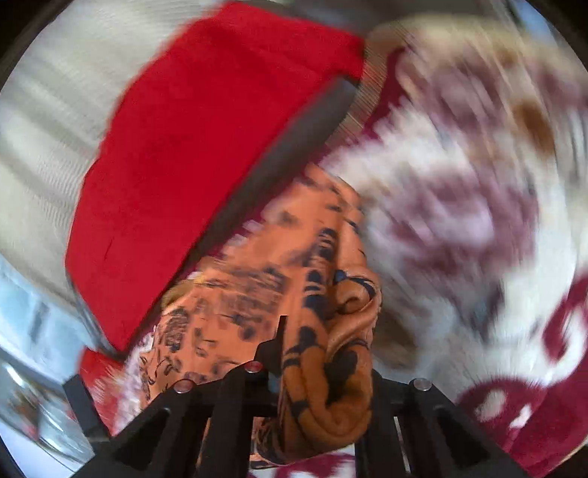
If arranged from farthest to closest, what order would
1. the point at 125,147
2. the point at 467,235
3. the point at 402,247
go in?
1. the point at 125,147
2. the point at 402,247
3. the point at 467,235

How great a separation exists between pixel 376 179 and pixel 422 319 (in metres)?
0.17

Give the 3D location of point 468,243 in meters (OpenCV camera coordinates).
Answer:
(0.127, 0.000, 0.133)

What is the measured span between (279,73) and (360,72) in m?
0.15

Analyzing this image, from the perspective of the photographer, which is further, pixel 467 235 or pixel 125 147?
pixel 125 147

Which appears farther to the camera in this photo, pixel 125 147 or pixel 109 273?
pixel 109 273

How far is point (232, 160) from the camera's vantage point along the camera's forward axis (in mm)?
421

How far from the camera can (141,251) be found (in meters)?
0.52

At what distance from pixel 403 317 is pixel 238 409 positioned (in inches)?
4.74

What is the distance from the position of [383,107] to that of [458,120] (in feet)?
0.43

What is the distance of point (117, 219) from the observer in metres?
0.51

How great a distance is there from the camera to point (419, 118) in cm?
25.9

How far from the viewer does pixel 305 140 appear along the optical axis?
0.38 metres

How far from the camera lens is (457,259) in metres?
0.13

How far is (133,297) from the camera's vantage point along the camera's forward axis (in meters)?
0.55

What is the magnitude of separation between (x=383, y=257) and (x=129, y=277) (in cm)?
66.8

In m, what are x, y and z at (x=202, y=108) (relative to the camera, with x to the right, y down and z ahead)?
(-0.194, -0.282, 0.407)

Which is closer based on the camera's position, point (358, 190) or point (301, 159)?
point (358, 190)

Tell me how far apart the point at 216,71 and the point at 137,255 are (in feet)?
1.64

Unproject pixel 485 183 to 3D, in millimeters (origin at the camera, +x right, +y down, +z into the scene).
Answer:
(171, -56, 150)

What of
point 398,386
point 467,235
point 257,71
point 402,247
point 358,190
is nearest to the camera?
point 398,386

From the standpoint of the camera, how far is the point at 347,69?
13.45 inches

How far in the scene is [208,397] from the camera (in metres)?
0.07
